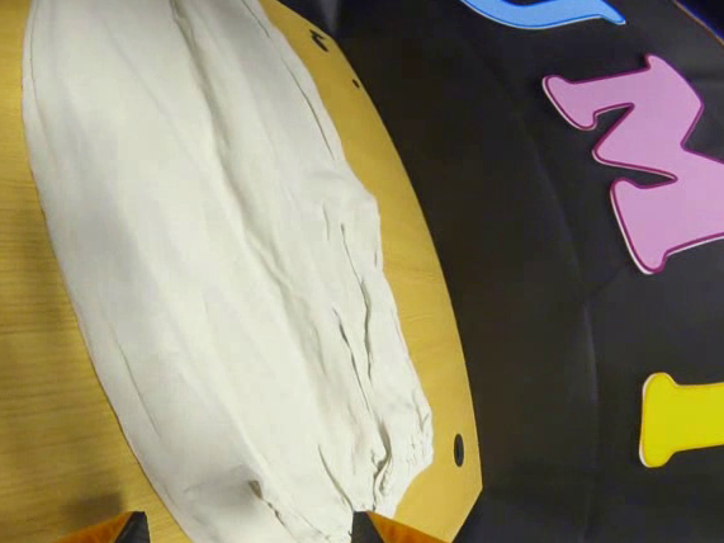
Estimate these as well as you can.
Find the depth of the black cloth wall seen at <569, 256>. -> 690 mm
Is the point at <446, 70> more distant from the camera than 580 mm? Answer yes or no. -> Yes
Checking: how far is the point at <471, 80> from the black cloth wall seen at <569, 256>? -> 427 mm
Tell me if the point at <490, 76> is nearer to the camera than 1000 mm. Answer yes or no. -> Yes
How far does the point at <490, 76> sit from the point at <446, 70>? -> 96 mm
How far away does the point at <501, 500> sit from the point where this was shot? -> 731 mm
